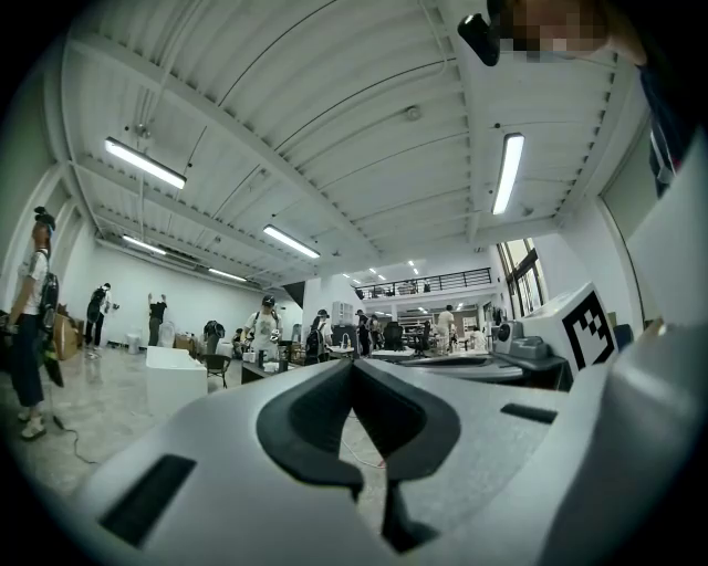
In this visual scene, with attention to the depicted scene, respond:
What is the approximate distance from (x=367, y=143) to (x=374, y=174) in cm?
41.1

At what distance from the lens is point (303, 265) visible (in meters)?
4.148

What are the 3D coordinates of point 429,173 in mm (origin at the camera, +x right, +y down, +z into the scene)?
(950, -1245, 1678)

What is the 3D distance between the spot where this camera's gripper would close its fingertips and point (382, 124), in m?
1.835

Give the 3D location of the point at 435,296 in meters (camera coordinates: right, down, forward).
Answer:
(2.645, 0.603, 4.805)

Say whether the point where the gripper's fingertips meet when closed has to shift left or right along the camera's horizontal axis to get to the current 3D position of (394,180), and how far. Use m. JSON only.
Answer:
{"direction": "right", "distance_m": 0.541}

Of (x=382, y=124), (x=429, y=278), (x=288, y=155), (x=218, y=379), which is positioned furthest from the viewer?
(x=429, y=278)

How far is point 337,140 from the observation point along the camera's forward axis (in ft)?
4.489

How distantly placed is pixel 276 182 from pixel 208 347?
4.544 metres

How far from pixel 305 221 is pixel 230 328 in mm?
4023

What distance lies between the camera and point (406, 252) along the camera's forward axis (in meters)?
3.420

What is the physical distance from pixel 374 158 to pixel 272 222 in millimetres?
1957

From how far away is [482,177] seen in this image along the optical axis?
157.6 cm

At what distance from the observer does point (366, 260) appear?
3.802m

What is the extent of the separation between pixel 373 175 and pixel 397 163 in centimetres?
31.8

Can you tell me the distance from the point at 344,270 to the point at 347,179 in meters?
2.407

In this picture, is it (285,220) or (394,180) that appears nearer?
(394,180)

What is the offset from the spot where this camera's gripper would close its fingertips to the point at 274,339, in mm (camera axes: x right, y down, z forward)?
(-985, 765, 1880)

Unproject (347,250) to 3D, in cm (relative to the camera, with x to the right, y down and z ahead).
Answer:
(-4.4, -60.2, 365.2)

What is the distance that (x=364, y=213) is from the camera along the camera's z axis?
2.492m

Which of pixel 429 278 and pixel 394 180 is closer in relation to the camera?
pixel 394 180

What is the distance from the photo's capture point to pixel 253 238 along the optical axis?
10.071ft

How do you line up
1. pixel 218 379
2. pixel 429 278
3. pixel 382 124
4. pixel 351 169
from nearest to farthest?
pixel 382 124
pixel 351 169
pixel 218 379
pixel 429 278

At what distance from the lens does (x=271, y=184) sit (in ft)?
6.071

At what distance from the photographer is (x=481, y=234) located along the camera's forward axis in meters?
2.652

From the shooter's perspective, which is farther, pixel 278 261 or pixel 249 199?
pixel 278 261

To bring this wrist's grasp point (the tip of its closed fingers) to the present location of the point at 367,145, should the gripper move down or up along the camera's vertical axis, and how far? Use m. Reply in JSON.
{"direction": "up", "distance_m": 1.386}
